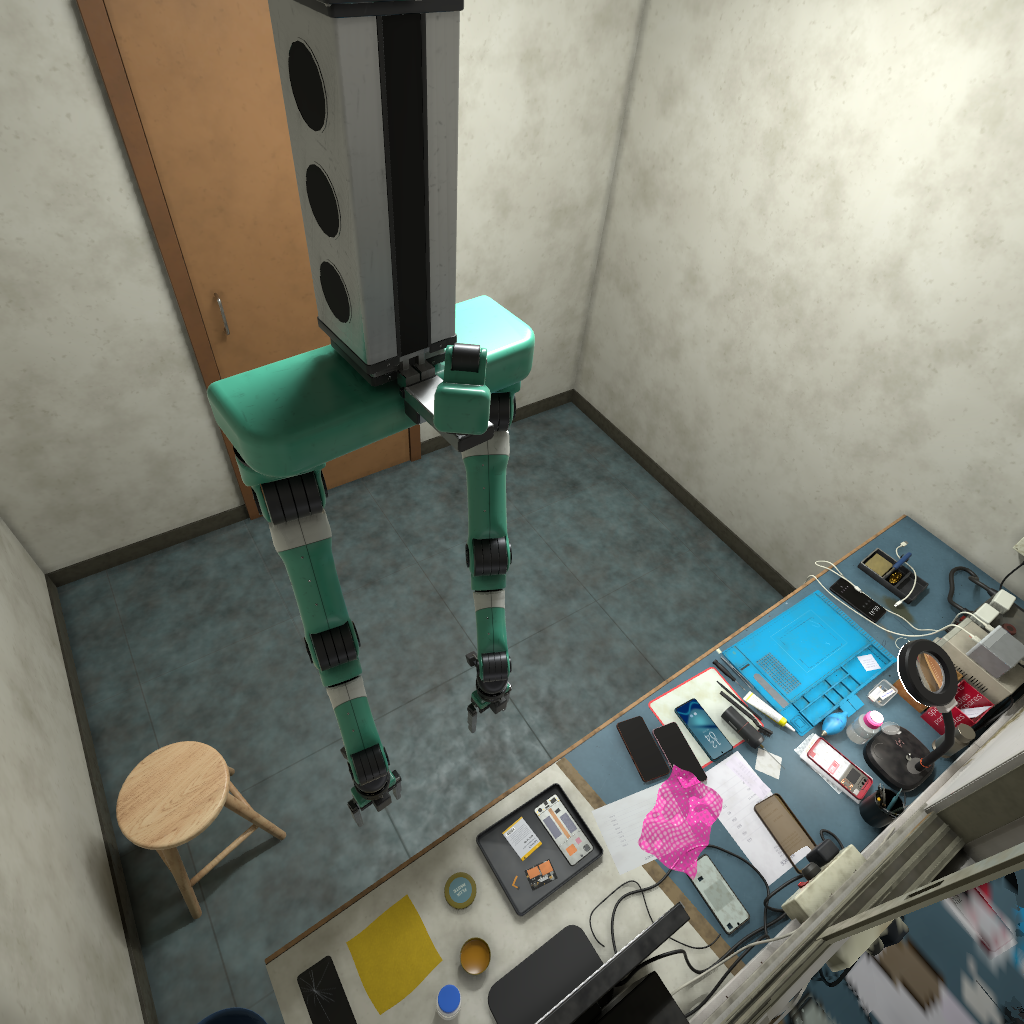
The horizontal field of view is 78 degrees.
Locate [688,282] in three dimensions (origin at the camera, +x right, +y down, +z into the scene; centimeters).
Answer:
(78.0, -101.4, 280.1)

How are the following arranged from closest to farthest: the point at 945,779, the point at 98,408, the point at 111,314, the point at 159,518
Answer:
the point at 945,779 → the point at 111,314 → the point at 98,408 → the point at 159,518

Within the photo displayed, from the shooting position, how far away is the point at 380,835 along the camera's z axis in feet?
7.096

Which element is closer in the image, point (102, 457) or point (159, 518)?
point (102, 457)

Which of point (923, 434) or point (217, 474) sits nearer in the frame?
point (923, 434)

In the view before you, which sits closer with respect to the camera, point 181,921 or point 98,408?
point 181,921

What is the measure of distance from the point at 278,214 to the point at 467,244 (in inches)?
32.63

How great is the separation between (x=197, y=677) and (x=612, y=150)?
285.9 cm

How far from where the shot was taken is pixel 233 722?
7.825 ft

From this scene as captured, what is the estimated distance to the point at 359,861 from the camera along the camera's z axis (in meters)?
2.104

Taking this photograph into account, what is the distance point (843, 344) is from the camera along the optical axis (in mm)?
2305

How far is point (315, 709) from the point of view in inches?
96.24

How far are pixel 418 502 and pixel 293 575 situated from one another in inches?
85.16

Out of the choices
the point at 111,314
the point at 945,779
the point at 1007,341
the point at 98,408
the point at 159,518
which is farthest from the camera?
the point at 159,518

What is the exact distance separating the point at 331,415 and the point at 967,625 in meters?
1.847

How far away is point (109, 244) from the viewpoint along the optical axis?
2.012 metres

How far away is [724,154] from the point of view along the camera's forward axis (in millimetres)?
2429

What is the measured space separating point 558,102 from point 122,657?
2827 millimetres

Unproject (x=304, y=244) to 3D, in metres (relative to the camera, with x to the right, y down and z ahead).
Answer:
(-0.766, -0.987, 2.339)

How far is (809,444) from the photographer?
8.466 ft

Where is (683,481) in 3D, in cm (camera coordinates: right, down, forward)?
(89.4, -15.9, 330.5)

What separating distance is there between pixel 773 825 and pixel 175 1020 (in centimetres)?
174.8

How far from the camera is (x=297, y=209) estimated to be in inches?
88.35
